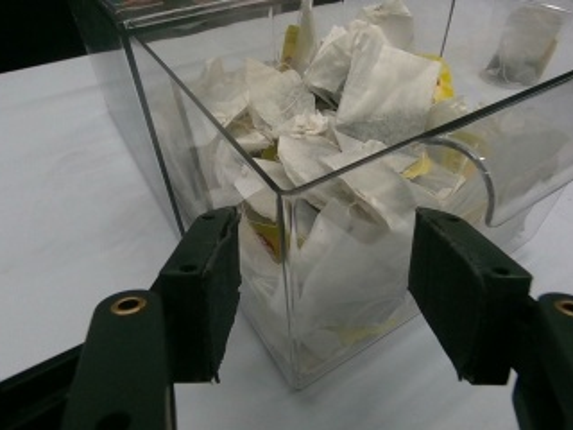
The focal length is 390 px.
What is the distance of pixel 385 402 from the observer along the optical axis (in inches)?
5.76

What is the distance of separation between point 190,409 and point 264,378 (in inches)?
1.17

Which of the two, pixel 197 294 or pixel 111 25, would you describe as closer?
pixel 197 294

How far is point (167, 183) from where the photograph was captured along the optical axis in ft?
0.539

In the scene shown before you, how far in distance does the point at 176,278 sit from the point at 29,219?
7.88 inches

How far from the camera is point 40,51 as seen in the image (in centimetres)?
147.3

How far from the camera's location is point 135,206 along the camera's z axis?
0.229 metres

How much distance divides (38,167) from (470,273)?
0.910 ft

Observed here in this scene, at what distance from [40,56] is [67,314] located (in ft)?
5.560

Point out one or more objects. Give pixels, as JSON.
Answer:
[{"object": "box", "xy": [563, 135]}]

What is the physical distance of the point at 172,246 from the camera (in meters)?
0.206

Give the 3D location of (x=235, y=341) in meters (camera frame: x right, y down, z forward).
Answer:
(-0.022, 0.054, 0.166)

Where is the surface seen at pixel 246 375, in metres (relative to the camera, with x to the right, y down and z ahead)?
(-0.016, 0.064, 0.155)

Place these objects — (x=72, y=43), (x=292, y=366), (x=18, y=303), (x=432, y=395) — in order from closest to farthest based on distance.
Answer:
(x=292, y=366) → (x=432, y=395) → (x=18, y=303) → (x=72, y=43)

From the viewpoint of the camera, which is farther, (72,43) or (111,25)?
(72,43)

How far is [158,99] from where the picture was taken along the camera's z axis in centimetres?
11.7

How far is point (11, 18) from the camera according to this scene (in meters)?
1.398

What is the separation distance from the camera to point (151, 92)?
4.73 inches
